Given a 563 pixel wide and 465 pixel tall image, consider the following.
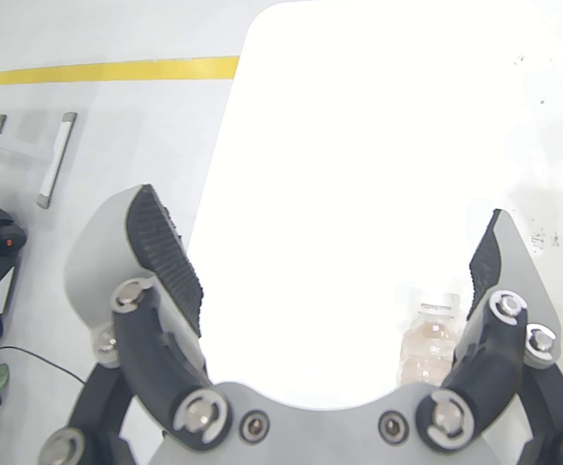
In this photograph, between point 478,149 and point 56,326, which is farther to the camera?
point 56,326

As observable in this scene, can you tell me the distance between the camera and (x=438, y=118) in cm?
33.1

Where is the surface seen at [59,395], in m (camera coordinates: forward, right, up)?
(1.452, -0.893, -0.653)

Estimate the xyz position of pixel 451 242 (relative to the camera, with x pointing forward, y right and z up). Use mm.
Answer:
(313, 172, -12)

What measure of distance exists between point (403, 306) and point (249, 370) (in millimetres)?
195

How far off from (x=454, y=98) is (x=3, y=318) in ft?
6.92

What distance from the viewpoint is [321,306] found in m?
0.37

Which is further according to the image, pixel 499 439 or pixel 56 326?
pixel 56 326

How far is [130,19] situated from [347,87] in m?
1.74

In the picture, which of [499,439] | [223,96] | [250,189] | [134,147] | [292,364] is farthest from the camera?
[134,147]

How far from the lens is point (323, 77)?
40.2 cm

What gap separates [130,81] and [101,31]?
454 mm

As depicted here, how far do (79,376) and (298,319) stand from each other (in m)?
1.40

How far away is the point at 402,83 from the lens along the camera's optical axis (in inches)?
13.92

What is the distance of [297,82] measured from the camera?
0.42m

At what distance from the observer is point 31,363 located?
1557 mm

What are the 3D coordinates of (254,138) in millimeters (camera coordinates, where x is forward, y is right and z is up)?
(440, -37, 126)

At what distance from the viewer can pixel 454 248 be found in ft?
1.02

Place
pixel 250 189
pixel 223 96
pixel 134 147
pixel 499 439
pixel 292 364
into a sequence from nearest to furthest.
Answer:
1. pixel 499 439
2. pixel 292 364
3. pixel 250 189
4. pixel 223 96
5. pixel 134 147

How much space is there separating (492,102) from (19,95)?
2494 mm

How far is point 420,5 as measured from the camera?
35.2 cm

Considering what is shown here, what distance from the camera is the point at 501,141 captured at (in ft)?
0.98

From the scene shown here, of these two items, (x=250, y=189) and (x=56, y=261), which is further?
(x=56, y=261)
